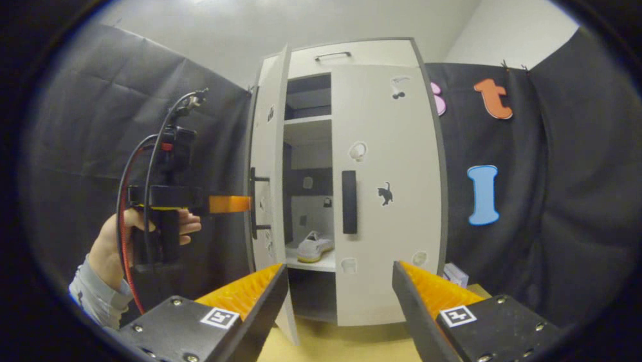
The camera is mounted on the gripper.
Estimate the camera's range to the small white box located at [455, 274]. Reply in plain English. Along the camera's viewing axis, the small white box located at [455, 274] is 50.4 cm out.
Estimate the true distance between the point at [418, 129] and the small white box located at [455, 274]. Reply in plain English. The actual distance between the point at [418, 129] and the small white box located at [455, 274] is close to 53.5 cm.
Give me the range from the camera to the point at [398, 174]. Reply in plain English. From the viewpoint of this photo, the point at [398, 174] is 42.9 cm away.
